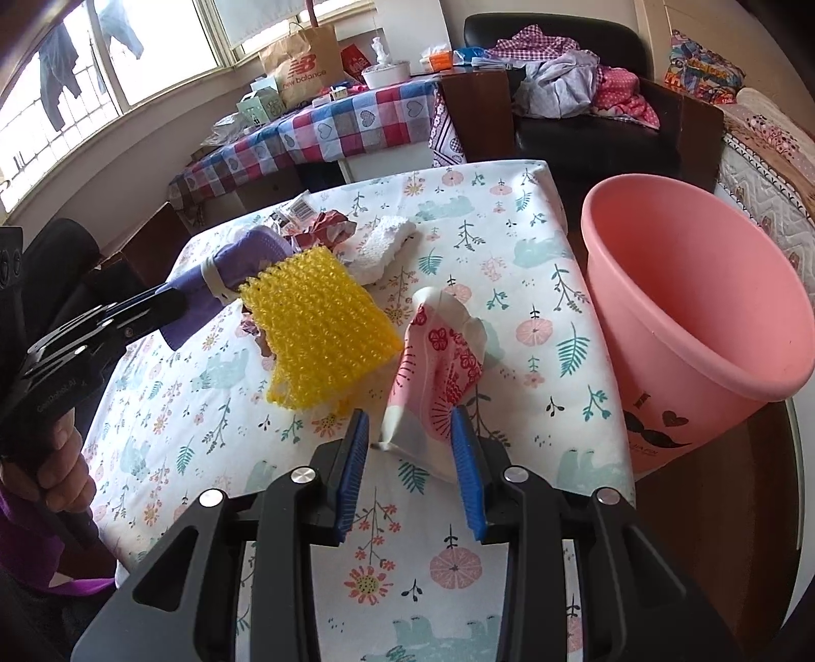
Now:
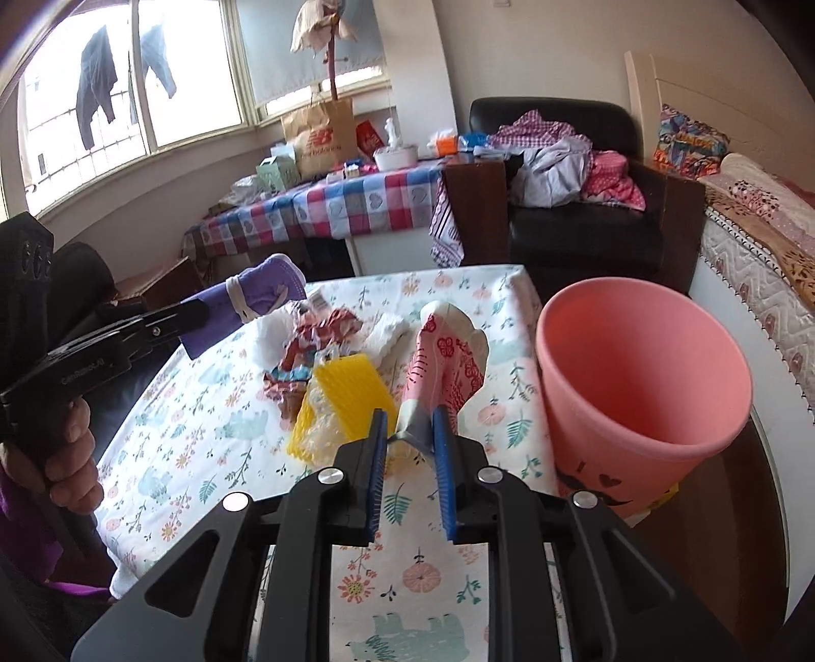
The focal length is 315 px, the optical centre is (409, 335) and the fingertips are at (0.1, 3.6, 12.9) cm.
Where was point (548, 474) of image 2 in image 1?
[617, 413]
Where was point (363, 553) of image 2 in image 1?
[375, 536]
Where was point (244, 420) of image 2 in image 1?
[222, 365]
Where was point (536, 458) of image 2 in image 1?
[601, 390]
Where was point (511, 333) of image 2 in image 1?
[545, 230]
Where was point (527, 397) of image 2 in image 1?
[578, 308]
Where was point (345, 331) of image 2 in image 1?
[334, 236]
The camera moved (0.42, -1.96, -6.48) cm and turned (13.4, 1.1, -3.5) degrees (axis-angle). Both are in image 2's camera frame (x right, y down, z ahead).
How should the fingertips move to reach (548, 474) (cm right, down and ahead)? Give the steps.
In image 1: (617, 413)
Lens distortion: too large to triangulate
Estimated depth ≈ 18.0 cm
Right of the camera ≈ 9.3 cm
Down from the camera ≈ 9.3 cm
From the fingertips = (right, down, depth) - fingertips = (9.3, 9.3, 18.0) - (0.1, 3.6, 12.9) = (9.2, 5.7, 5.1) cm
Between the fingers? no
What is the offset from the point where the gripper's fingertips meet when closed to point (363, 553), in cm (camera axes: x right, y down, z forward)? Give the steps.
In image 1: (375, 536)
Lens distortion: too large to triangulate
Estimated depth ≈ 16.7 cm
Right of the camera ≈ -3.0 cm
Down from the camera ≈ 14.1 cm
From the fingertips = (right, down, depth) - fingertips = (-3.0, 14.1, 16.7) - (0.1, 3.6, 12.9) = (-3.1, 10.5, 3.8) cm
Between the fingers? no
